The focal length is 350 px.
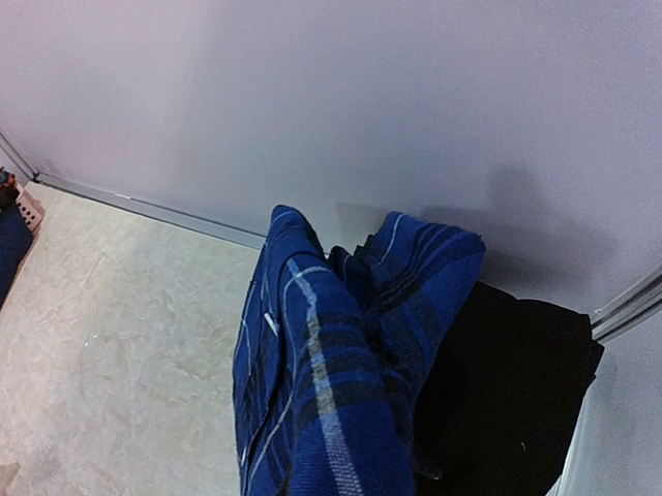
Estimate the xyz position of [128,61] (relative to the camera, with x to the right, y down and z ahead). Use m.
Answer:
(-0.202, -0.184, 0.276)

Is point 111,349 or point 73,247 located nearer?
point 111,349

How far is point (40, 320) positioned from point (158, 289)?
0.25 m

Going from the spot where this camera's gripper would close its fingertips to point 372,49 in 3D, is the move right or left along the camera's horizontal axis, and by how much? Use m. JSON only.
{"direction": "right", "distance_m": 0.025}

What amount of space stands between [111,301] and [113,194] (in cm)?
22.3

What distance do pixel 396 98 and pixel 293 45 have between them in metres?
0.08

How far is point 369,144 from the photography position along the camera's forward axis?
0.28 meters

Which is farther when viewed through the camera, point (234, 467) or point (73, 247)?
point (73, 247)

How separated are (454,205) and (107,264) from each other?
510 millimetres

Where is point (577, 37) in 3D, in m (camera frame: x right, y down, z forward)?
(0.139, -0.119, 0.142)

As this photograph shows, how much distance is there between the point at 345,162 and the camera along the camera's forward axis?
30.9cm

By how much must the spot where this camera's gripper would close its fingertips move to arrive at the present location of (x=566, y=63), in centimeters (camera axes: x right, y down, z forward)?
(13.8, -16.2, 6.5)

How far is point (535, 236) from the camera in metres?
0.29

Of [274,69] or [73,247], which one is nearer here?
[274,69]

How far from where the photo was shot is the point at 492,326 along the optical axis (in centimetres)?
28.8

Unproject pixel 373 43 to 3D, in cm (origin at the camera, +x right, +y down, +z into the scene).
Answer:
(2.7, -13.1, 20.2)

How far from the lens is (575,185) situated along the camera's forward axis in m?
0.23

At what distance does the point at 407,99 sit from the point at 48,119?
56.6cm

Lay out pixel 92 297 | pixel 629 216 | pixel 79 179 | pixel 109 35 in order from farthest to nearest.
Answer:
1. pixel 79 179
2. pixel 92 297
3. pixel 109 35
4. pixel 629 216

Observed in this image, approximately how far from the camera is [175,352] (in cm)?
40.8

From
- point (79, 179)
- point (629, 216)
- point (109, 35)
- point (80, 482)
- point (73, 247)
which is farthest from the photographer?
point (79, 179)

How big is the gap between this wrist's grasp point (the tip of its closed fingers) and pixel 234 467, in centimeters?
32.9

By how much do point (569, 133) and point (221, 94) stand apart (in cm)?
28.1

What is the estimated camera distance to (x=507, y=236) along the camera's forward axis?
30.8 cm

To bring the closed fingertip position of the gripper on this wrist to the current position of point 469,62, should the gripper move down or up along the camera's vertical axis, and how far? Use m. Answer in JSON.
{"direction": "up", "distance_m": 0.167}

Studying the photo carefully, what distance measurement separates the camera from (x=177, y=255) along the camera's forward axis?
483 millimetres

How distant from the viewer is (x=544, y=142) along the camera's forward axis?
0.692 feet
